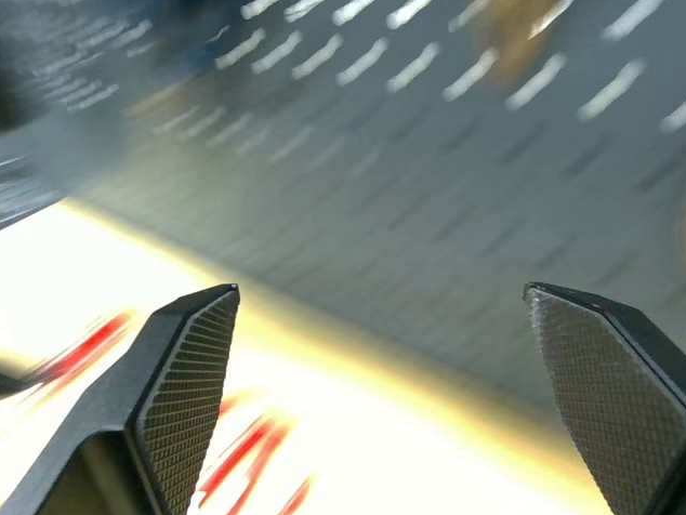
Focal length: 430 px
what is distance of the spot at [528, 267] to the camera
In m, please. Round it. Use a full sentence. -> The camera is separated from the spot at [528, 267] by 0.19 m.
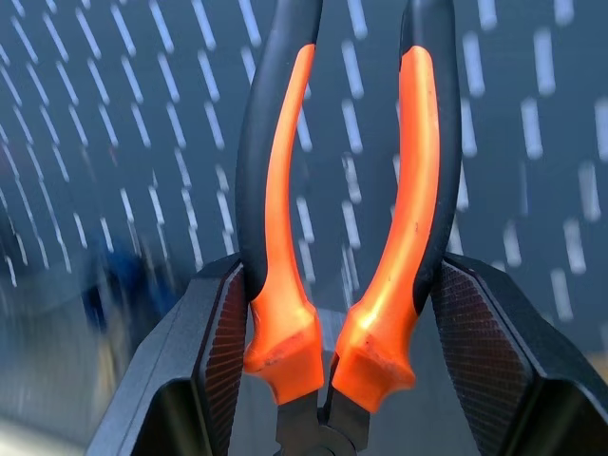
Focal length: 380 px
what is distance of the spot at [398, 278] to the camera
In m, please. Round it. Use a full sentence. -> The camera is separated from the spot at [398, 278] by 0.08 m.
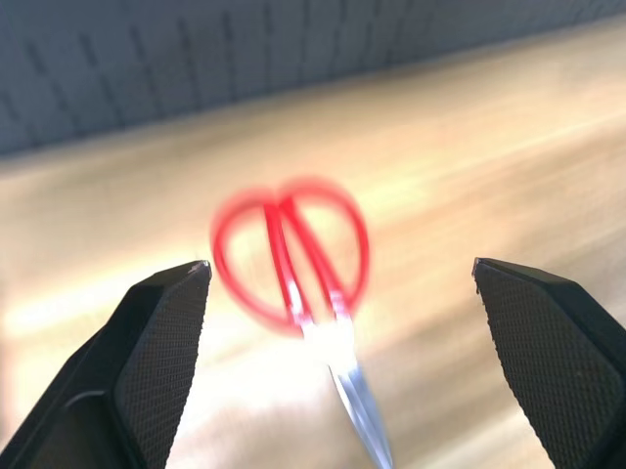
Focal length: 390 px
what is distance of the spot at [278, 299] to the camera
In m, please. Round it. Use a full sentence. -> The camera is separated from the spot at [278, 299] by 0.21 m.
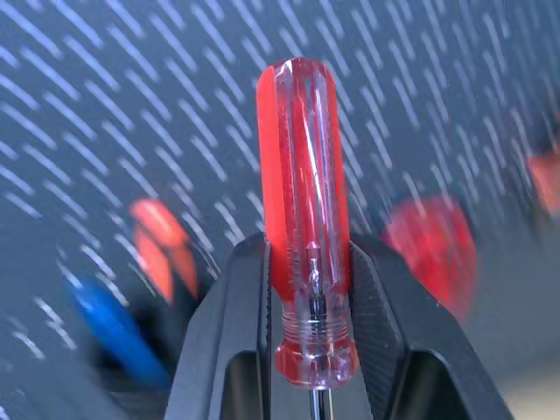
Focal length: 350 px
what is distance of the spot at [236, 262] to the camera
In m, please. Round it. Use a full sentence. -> The camera is separated from the spot at [236, 262] by 0.08 m.
